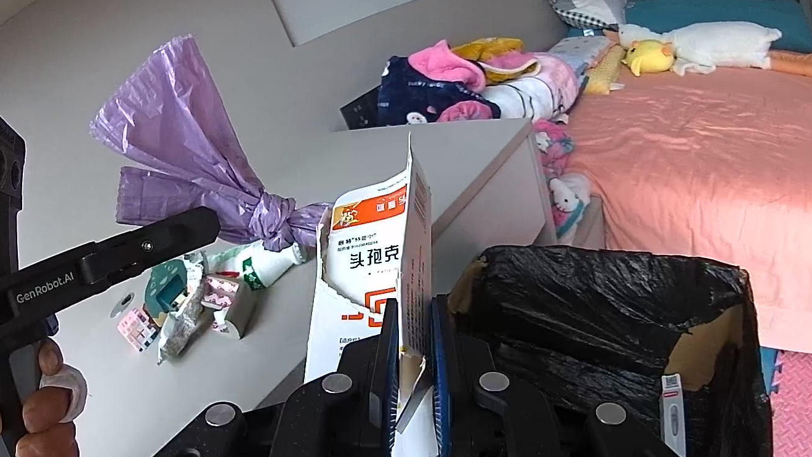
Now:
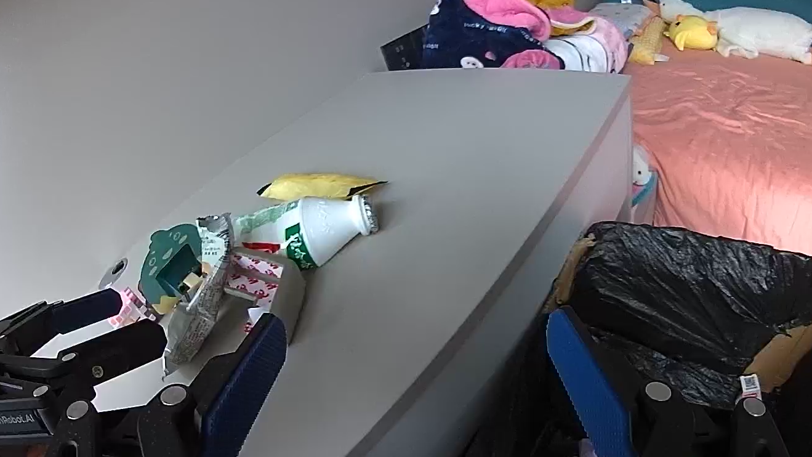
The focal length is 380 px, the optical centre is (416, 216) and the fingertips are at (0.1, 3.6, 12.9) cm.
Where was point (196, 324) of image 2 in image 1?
[182, 327]
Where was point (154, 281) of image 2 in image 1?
[154, 300]
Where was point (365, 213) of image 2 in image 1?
[295, 248]
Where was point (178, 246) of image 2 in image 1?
[171, 275]
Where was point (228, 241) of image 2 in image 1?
[203, 269]
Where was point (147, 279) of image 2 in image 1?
[149, 298]
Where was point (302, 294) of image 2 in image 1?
[251, 306]
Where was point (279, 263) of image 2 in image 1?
[236, 283]
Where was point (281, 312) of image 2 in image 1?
[232, 317]
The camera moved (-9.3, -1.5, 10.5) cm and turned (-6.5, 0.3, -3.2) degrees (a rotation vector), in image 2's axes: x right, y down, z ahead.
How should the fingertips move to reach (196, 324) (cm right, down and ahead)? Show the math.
Match in image 1: (182, 327)
Lens distortion: too large to triangulate
Estimated depth ≈ 23.7 cm
Right of the camera ≈ -16.2 cm
Down from the camera ≈ 8.0 cm
Offset = (right, down, depth) - fingertips = (-16.2, 8.0, 23.7) - (0.1, 3.6, 12.9) = (-16.3, 4.4, 10.8) cm
Would closing now pinch that exact spot? no
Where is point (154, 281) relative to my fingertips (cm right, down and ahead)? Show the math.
Match in image 1: (154, 300)
Lens distortion: too large to triangulate
Estimated depth ≈ 26.0 cm
Right of the camera ≈ -22.1 cm
Down from the camera ≈ 5.5 cm
Offset = (right, down, depth) - fingertips = (-22.1, 5.5, 26.0) - (0.1, 3.6, 12.9) = (-22.2, 1.9, 13.1) cm
Would closing now pinch that exact spot? no
